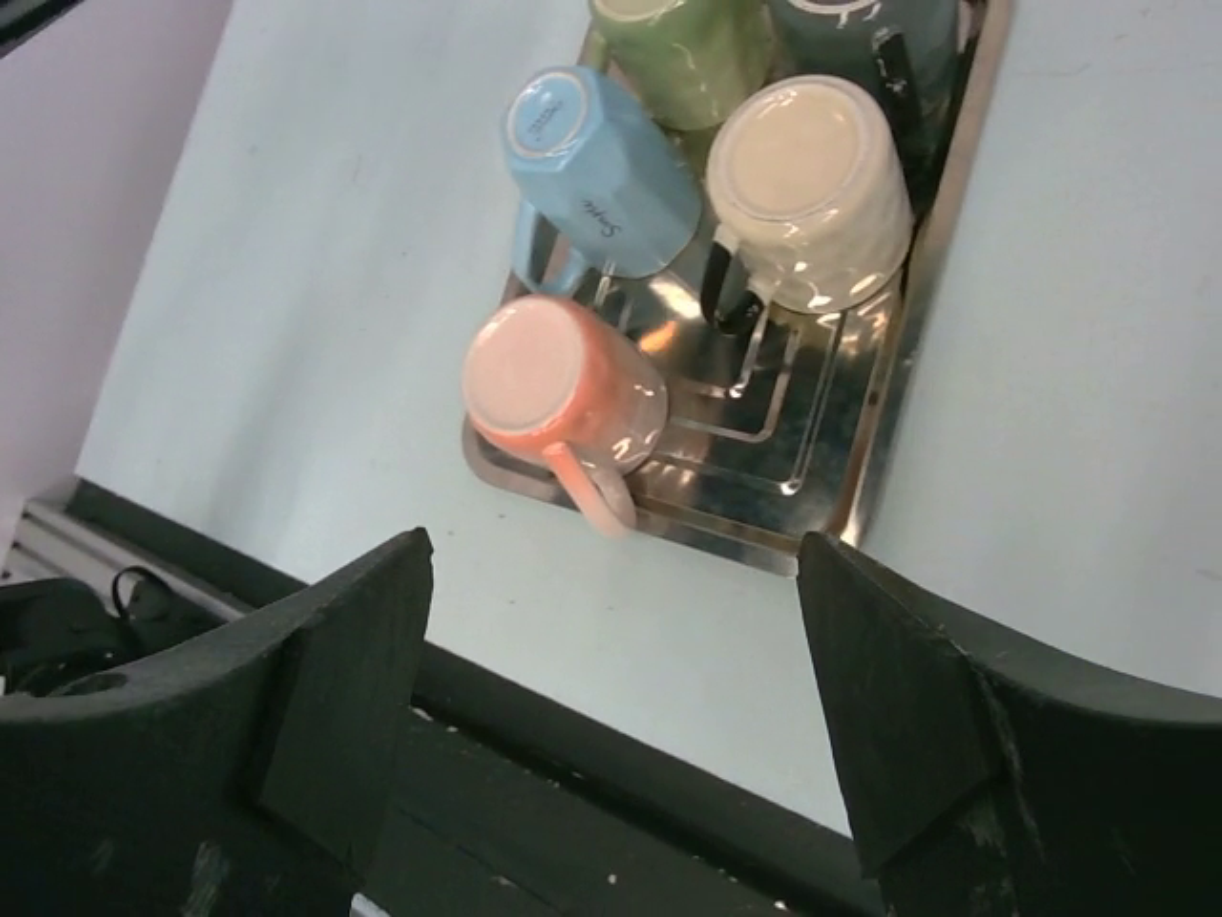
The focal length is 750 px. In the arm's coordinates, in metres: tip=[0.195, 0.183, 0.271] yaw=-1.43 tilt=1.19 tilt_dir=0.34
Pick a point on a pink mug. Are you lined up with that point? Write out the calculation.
Pink mug: pixel (556, 392)
Spot straight below the gripper: (854, 610)
Offset right in the image: about -0.113 m
Offset up in the image: about 0.102 m
Image right, in the arm's axes = (cos(yaw), sin(yaw)) = (cos(-1.43), sin(-1.43)) = (0.140, -0.990)
Image up, in the arm's axes = (-sin(yaw), cos(yaw)) = (0.990, 0.140)
Move = offset right * image right + offset up * image up = -0.113 * (0.140, -0.990) + 0.102 * (0.990, 0.140) = (0.085, 0.126) m
New position = tip + move = (0.195, 0.183) + (0.085, 0.126) = (0.280, 0.309) m
Distance to move = sqrt(0.085^2 + 0.126^2) = 0.152 m
Lined up (within 0.02 m)? 0.152 >= 0.02, so no
